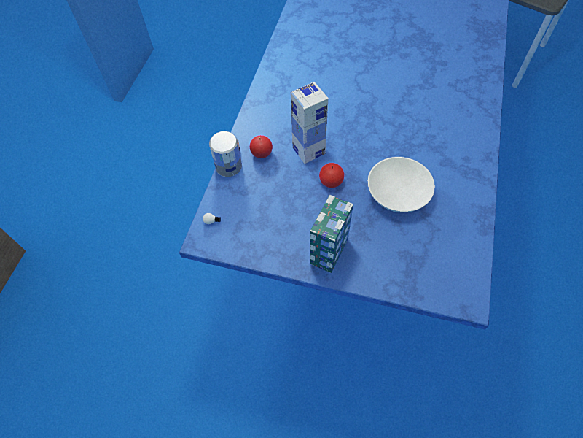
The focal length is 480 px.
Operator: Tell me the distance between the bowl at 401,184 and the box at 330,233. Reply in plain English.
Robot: Somewhere around 0.35 m.
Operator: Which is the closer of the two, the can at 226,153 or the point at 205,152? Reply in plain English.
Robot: The can at 226,153 is in front.
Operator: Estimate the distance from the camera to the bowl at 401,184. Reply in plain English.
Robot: The depth is 1.29 m.
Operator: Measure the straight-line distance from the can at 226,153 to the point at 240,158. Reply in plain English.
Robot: That's roughly 0.08 m.
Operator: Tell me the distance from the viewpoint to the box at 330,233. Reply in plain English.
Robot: 1.03 m, roughly.
